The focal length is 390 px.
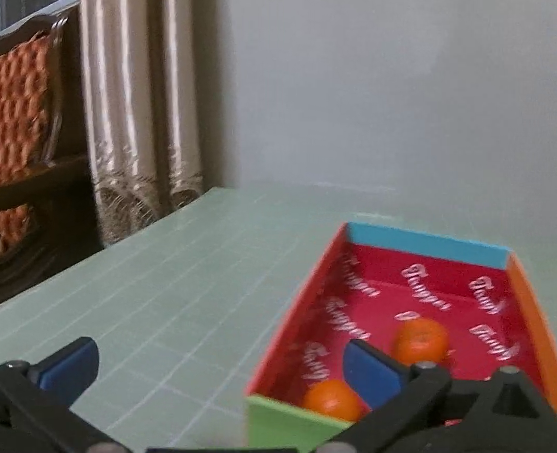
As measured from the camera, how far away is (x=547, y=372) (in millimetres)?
178

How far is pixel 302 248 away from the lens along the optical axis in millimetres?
445

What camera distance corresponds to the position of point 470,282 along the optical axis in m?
0.33

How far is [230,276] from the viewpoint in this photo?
379 mm

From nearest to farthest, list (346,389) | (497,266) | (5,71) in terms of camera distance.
(346,389) < (497,266) < (5,71)

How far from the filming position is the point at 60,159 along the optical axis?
0.65 meters

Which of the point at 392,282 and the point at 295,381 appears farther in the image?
the point at 392,282

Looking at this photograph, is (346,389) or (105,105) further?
(105,105)

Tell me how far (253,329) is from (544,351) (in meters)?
0.22

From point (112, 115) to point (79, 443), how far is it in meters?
0.63

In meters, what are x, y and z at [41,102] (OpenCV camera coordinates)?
(-0.457, -0.254, 0.634)

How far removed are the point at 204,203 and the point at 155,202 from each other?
0.10 m

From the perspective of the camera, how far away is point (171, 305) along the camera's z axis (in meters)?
0.33

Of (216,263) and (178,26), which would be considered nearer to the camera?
(216,263)

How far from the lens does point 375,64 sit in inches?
21.98

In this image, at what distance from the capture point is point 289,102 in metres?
0.63

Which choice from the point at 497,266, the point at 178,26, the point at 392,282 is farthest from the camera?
the point at 178,26

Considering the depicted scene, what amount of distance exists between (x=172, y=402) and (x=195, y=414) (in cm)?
1.8

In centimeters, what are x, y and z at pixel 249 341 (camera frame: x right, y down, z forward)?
(-2.1, 8.6, 28.3)

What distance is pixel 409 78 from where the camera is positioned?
544mm

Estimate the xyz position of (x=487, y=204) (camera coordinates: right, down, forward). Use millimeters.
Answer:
(332, -37, 550)

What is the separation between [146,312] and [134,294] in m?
0.04

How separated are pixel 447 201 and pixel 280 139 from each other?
11.75 inches
